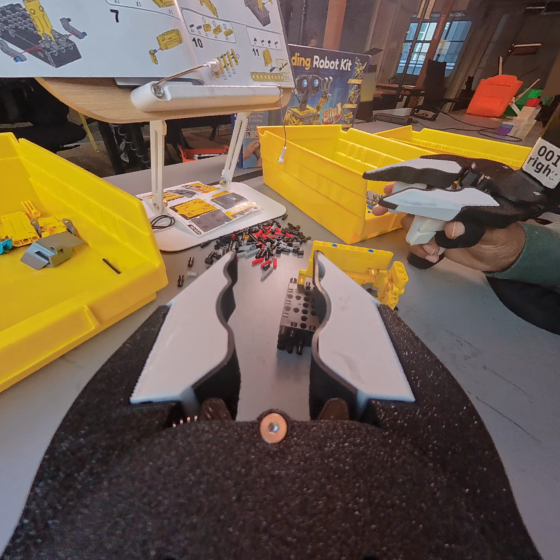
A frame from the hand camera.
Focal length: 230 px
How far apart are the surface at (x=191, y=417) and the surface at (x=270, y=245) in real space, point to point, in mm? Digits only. 270
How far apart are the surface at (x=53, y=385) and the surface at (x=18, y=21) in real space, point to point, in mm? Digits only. 246
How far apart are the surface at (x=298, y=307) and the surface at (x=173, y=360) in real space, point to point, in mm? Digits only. 154
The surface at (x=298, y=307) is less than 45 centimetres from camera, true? Yes.
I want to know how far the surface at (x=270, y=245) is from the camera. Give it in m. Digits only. 0.321
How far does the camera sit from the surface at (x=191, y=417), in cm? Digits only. 6.5
